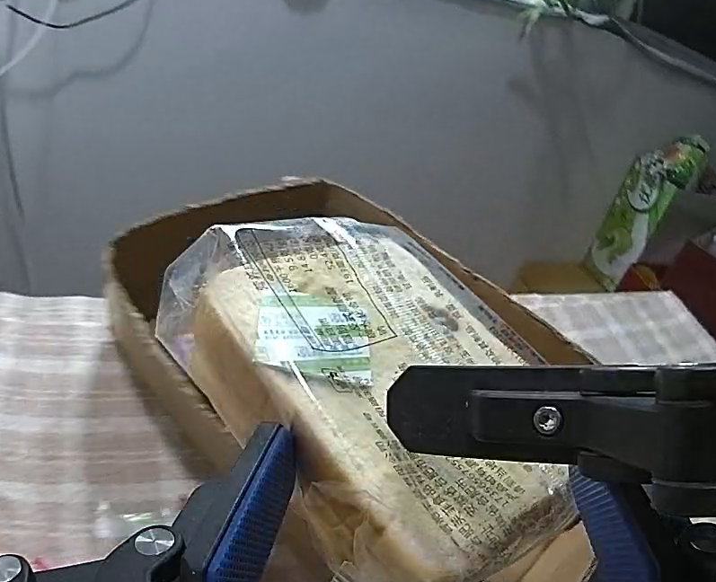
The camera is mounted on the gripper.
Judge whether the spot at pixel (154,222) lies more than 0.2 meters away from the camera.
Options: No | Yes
Yes

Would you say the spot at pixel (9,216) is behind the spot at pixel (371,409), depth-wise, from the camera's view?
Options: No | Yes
Yes

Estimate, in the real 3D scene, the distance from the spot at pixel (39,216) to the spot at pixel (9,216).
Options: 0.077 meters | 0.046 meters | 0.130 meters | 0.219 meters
0.046 meters

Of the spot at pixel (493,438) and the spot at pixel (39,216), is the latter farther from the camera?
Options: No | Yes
Yes

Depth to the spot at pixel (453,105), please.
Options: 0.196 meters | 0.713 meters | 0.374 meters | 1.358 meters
0.713 meters

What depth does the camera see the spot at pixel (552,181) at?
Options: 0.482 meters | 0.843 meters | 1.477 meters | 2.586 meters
0.843 meters

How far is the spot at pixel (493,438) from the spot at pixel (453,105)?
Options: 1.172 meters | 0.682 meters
0.682 meters

